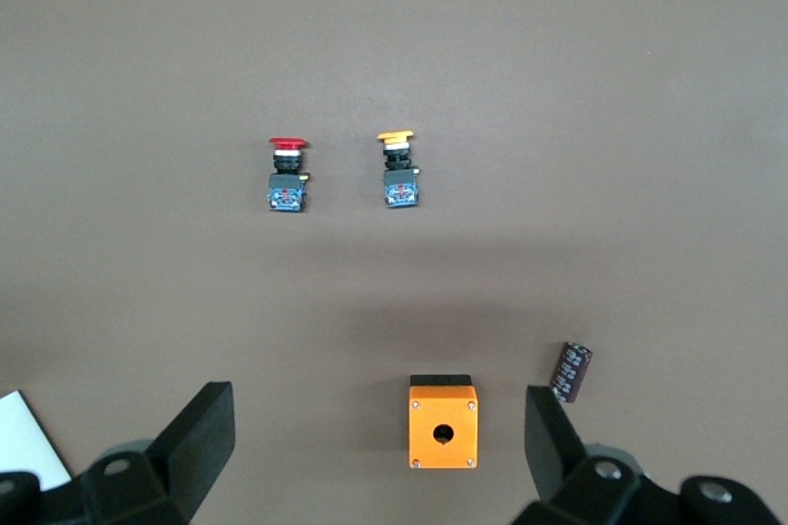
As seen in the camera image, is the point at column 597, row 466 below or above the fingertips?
below
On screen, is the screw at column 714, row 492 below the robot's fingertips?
yes
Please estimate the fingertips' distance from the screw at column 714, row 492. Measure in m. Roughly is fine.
0.10 m
